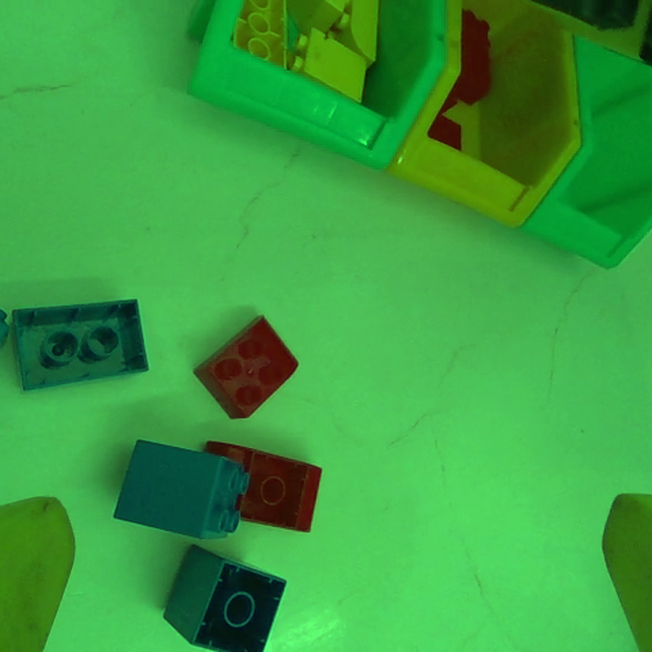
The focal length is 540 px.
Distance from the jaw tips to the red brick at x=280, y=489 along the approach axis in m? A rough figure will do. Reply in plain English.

0.12 m ahead.

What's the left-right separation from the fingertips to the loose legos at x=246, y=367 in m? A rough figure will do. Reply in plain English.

It's 0.04 m to the left.

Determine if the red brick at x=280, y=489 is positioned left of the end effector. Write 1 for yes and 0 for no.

1

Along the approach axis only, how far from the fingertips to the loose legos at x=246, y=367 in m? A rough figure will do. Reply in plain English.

0.15 m in the pointing direction.

